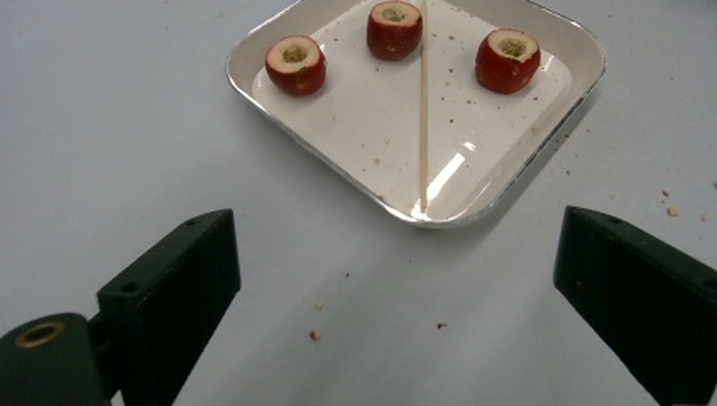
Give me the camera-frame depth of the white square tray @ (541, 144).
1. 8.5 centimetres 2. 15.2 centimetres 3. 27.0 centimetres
2. 15.2 centimetres
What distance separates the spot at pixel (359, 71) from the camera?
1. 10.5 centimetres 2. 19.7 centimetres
2. 19.7 centimetres
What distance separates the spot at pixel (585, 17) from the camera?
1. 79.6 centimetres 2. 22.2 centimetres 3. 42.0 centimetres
2. 22.2 centimetres
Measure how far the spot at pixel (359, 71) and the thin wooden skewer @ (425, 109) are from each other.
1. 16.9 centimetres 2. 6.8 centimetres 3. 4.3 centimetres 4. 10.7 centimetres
3. 4.3 centimetres
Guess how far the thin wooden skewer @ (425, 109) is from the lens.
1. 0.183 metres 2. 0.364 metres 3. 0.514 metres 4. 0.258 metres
1. 0.183 metres
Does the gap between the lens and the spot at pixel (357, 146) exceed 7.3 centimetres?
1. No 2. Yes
2. Yes
